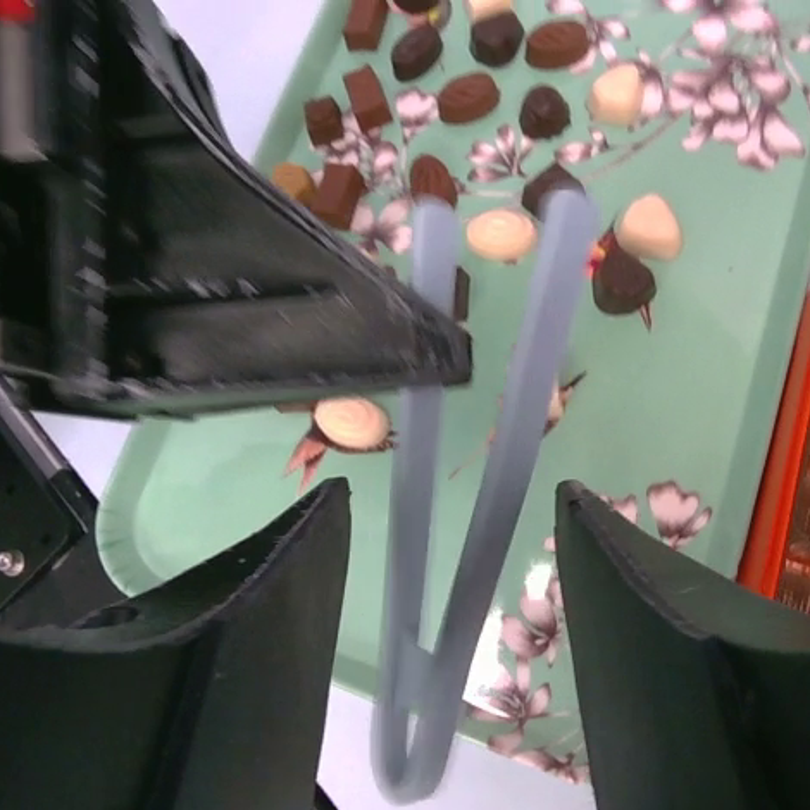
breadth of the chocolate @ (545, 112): 2.6 cm.
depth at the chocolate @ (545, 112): 36.4 cm.
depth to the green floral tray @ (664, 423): 32.2 cm.
